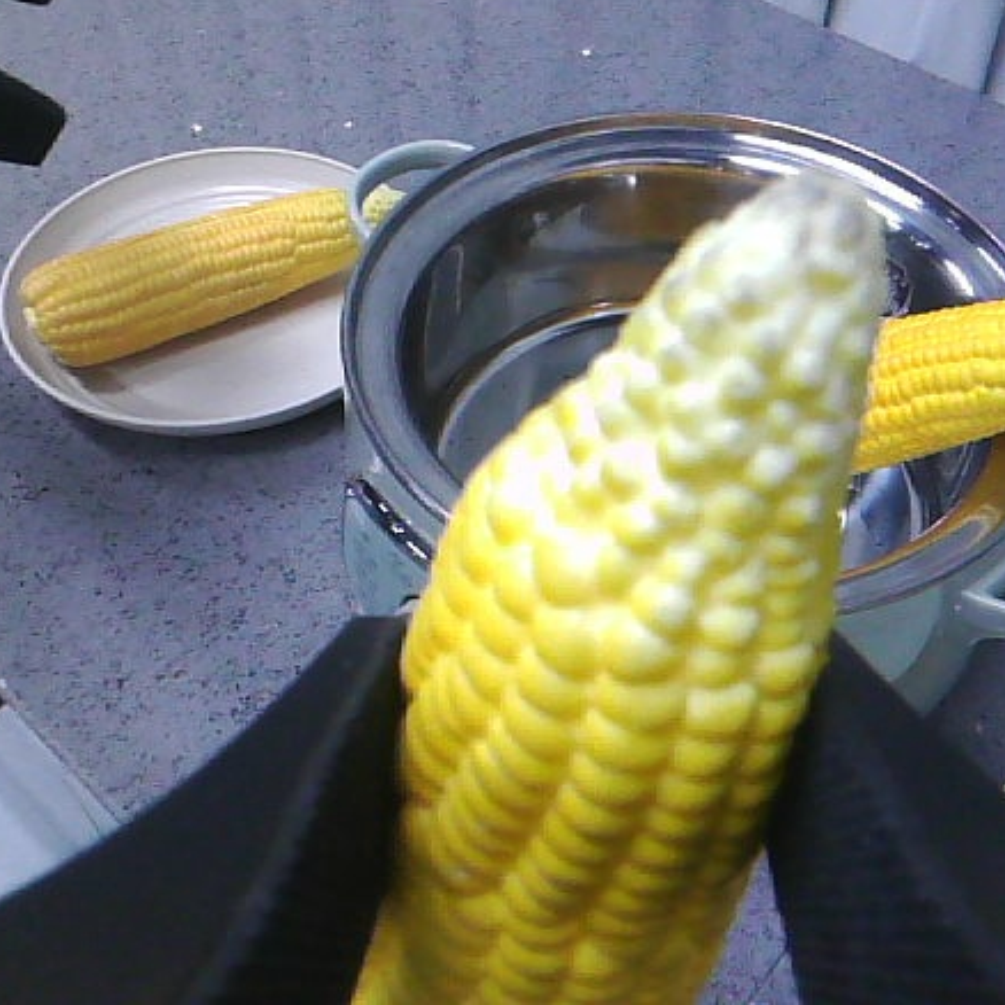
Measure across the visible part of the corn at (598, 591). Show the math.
Physical size ≈ 3.7 cm
Edges: (434, 566), (826, 628)
Apparent size = √((826 - 434)² + (628 - 566)²) = 397 px
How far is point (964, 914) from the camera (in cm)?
6.8
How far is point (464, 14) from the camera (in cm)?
77.1
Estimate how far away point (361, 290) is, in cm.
38.0
